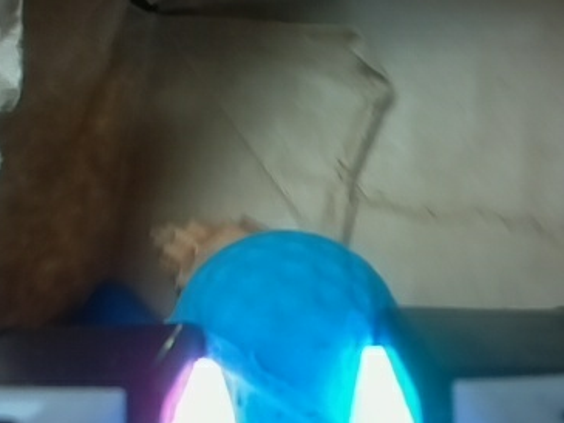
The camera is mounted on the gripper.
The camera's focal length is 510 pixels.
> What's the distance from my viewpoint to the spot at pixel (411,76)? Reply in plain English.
The camera is separated from the spot at pixel (411,76) by 17.8 cm.
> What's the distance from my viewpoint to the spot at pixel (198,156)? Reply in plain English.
The camera is separated from the spot at pixel (198,156) by 19.0 cm.
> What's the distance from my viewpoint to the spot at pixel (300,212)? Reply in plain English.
The camera is separated from the spot at pixel (300,212) by 18.2 cm.
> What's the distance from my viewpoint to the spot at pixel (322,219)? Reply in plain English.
The camera is separated from the spot at pixel (322,219) by 18.0 cm.
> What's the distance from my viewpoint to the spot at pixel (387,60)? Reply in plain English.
The camera is separated from the spot at pixel (387,60) by 18.0 cm.
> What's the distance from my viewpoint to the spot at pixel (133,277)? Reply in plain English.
The camera is separated from the spot at pixel (133,277) by 19.2 cm.
